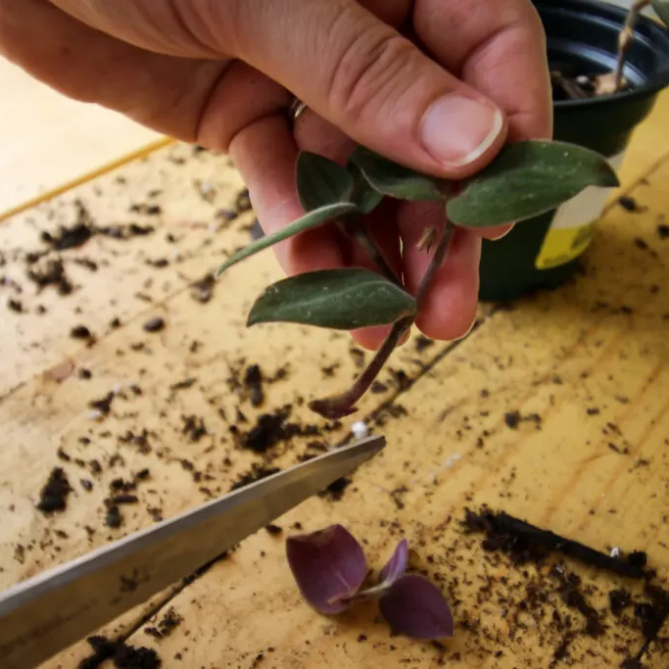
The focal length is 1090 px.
<question>I want to know how far the plant cutting seen at (x=382, y=288) is from the purple stem seen at (x=386, y=347). I need it in cm.</question>
<answer>Around 2 centimetres, point to point.</answer>
